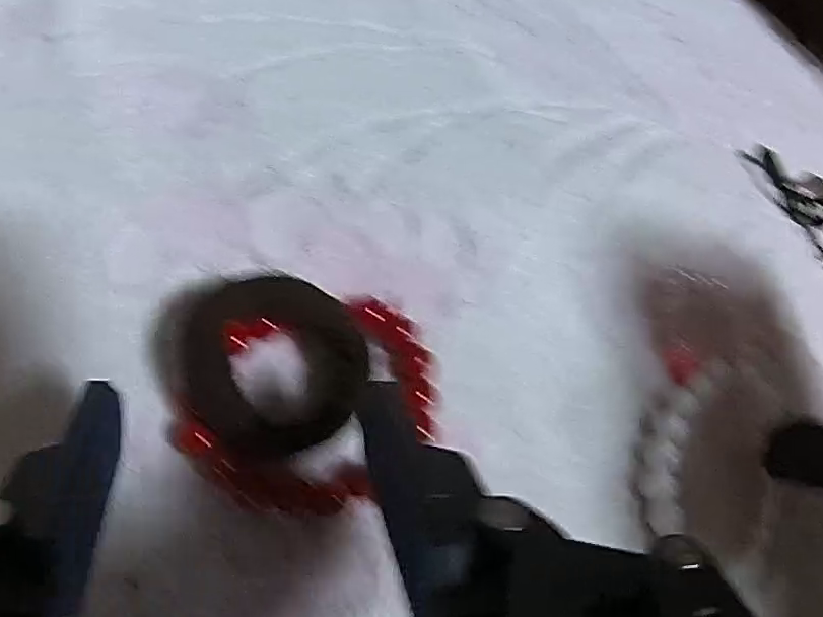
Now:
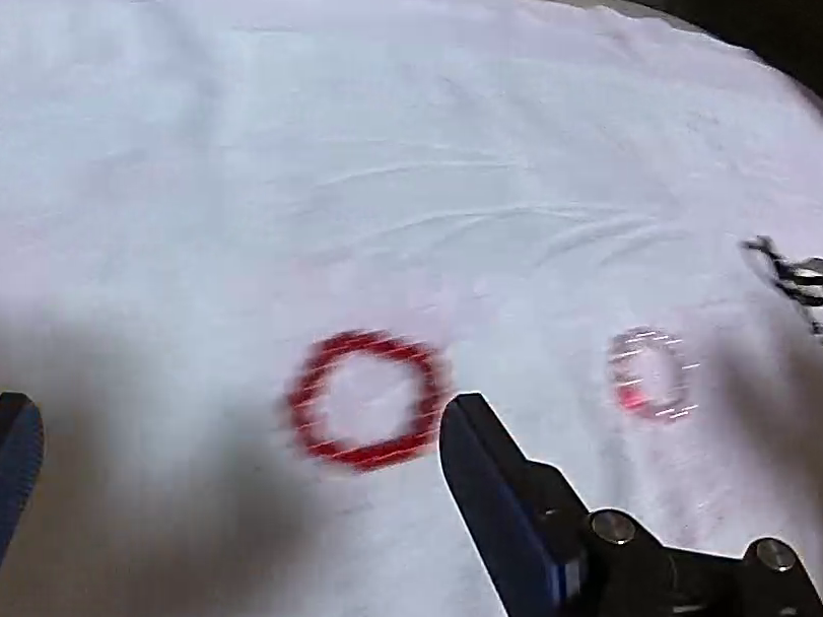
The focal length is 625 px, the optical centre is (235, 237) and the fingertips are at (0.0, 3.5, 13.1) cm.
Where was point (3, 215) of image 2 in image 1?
out of view
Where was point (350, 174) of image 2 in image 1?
[251, 65]
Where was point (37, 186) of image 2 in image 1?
out of view
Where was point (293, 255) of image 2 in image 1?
[189, 186]
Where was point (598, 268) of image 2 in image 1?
[612, 183]
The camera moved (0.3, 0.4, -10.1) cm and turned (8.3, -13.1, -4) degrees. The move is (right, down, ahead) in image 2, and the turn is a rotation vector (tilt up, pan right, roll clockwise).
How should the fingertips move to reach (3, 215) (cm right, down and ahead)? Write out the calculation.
Match in image 1: out of view, so can't triangulate
Depth ~ 31.8 cm
Right of the camera ~ -12.4 cm
Down from the camera ~ -1.2 cm
From the fingertips = (right, down, depth) - fingertips = (-12.4, -1.2, 31.8) - (0.0, 3.5, 13.1) = (-12.4, -4.7, 18.7) cm
Would closing now pinch that exact spot? no
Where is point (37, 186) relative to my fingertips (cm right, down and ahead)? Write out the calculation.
Match in image 1: out of view, so can't triangulate
Depth ~ 33.7 cm
Right of the camera ~ -11.1 cm
Down from the camera ~ -2.9 cm
From the fingertips = (right, down, depth) - fingertips = (-11.1, -2.9, 33.7) - (0.0, 3.5, 13.1) = (-11.1, -6.4, 20.6) cm
Would closing now pinch that exact spot? no
